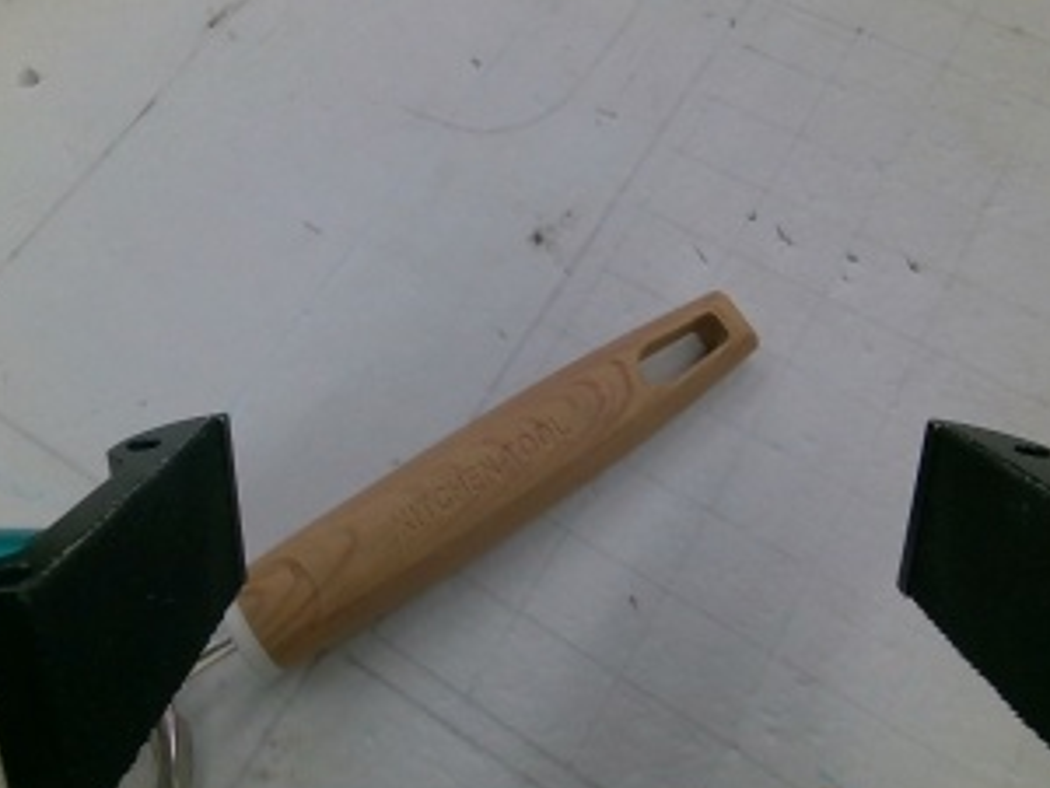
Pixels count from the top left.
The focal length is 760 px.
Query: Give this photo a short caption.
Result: Kitchen tool handle between gripper fingers
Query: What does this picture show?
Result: It shows a brown wood-look utensil handle lying on a worn white surface between two black gripper fingers.
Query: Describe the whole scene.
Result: A utensil with a wood-look handle lies diagonally on a scuffed white surface marked with faint lines. The handle has lettering pressed into it, a slot at one end and a white collar with metal wire at the other. Two black gripper fingers come in from the left and right, and a bit of something teal shows at the left edge.
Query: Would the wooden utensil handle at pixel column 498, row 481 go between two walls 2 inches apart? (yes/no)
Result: yes
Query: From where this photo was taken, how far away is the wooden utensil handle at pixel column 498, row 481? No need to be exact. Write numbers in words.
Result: six inches
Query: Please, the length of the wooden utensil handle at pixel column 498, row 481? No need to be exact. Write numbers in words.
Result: five inches
